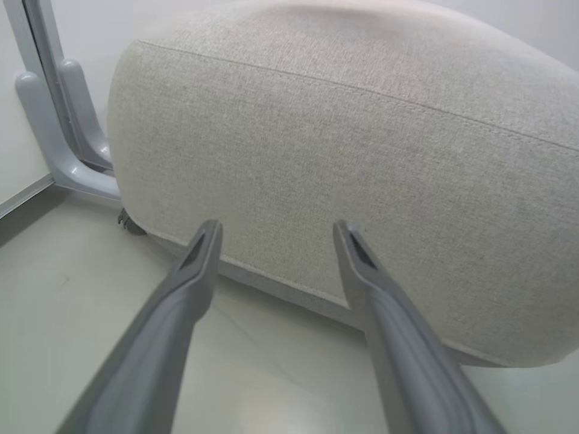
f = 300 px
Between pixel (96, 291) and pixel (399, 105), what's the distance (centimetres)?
46.8cm
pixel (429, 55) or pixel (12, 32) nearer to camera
pixel (429, 55)
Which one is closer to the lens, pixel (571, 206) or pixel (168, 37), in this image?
pixel (571, 206)
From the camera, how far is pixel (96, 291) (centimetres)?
43.0cm
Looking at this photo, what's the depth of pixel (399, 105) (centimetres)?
21.7cm
